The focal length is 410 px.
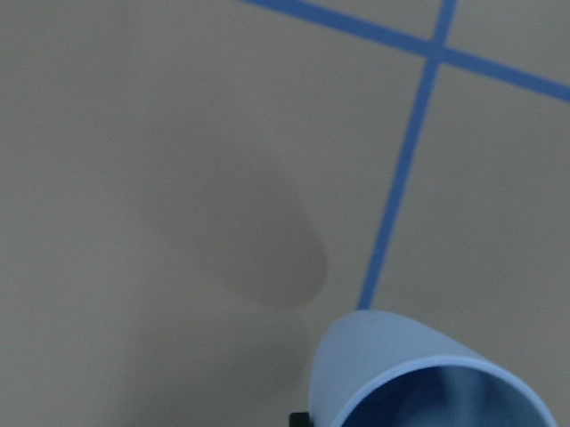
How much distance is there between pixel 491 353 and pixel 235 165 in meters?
0.23

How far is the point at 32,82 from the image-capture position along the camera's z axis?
0.23 meters

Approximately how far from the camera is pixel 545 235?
299 mm

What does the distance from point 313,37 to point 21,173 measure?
18.8 cm

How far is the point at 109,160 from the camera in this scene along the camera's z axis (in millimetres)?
245

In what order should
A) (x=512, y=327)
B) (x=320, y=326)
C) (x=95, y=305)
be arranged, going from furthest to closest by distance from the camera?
(x=512, y=327), (x=320, y=326), (x=95, y=305)

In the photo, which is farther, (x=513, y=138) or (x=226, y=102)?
(x=513, y=138)

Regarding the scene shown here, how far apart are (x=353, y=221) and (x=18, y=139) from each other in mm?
206

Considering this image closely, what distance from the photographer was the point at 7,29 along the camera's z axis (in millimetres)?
222

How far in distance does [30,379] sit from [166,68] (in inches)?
8.20

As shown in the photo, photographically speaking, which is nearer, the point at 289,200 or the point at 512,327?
the point at 289,200

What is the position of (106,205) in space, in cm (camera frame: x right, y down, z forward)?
(-10.8, -0.7, 24.9)

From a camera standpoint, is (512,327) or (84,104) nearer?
(84,104)

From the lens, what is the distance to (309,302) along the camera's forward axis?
0.28m

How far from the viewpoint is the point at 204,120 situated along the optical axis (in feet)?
0.82

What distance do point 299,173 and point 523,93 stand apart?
0.529 feet

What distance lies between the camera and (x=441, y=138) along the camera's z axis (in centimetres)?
27.6

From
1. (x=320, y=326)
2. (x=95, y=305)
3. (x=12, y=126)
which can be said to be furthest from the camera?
(x=320, y=326)

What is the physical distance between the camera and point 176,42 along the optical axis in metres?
0.24

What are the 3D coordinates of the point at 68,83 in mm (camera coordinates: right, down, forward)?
(-124, -76, 235)

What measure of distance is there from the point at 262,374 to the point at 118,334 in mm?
98

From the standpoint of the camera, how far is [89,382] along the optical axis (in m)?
0.26

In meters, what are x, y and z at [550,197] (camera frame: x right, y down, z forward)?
(0.190, -0.014, 0.295)
